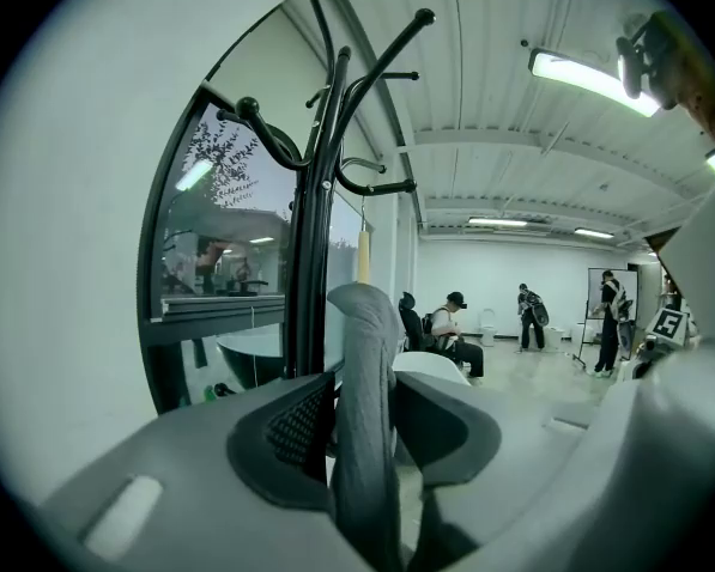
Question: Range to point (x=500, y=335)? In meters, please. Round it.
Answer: About 3.23 m.

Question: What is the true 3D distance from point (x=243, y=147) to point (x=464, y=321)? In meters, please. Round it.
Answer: About 4.31 m.

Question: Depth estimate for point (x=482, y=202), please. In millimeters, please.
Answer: About 2529 mm.

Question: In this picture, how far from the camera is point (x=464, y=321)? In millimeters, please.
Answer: About 3562 mm.

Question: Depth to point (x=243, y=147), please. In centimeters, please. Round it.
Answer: About 50 cm.

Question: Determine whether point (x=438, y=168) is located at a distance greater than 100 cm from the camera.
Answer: Yes.

